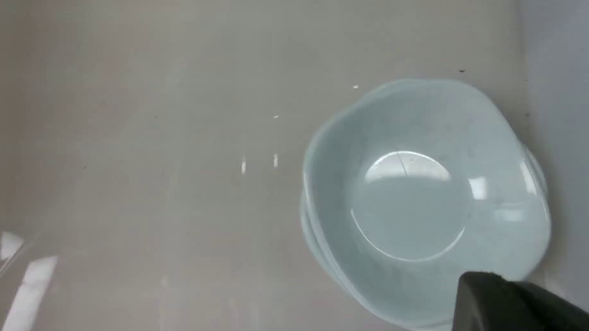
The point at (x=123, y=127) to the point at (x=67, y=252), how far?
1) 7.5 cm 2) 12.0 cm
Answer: 1
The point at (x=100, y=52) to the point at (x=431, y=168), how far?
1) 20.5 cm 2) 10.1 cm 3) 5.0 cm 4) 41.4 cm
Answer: 1
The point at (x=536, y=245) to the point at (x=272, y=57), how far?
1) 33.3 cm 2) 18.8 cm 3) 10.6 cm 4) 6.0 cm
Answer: 2
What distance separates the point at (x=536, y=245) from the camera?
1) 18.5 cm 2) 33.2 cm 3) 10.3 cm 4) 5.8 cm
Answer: 2
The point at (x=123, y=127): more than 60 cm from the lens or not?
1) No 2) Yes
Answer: 1
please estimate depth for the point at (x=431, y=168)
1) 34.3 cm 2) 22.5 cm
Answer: 1
